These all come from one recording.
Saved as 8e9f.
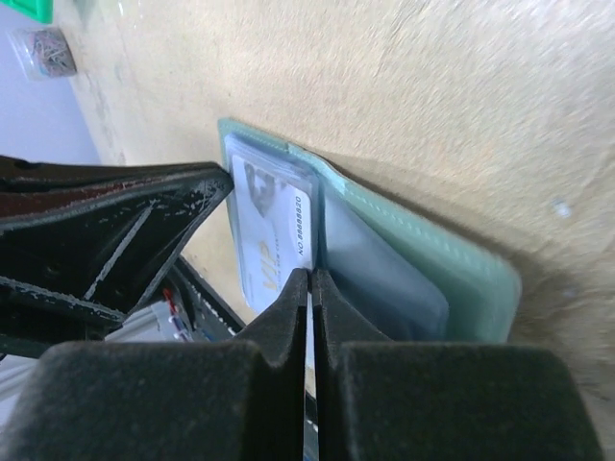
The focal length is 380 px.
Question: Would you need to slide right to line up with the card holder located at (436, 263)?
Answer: Yes

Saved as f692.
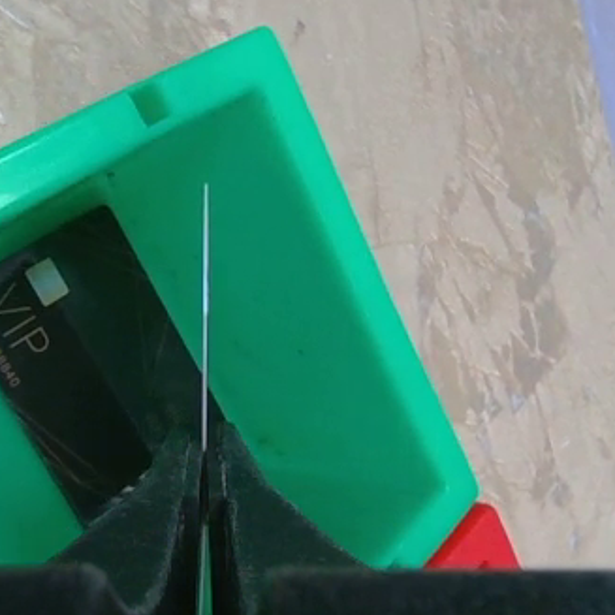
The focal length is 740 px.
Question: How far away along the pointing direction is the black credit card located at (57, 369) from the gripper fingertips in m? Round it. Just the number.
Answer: 0.04

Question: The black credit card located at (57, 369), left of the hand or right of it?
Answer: left

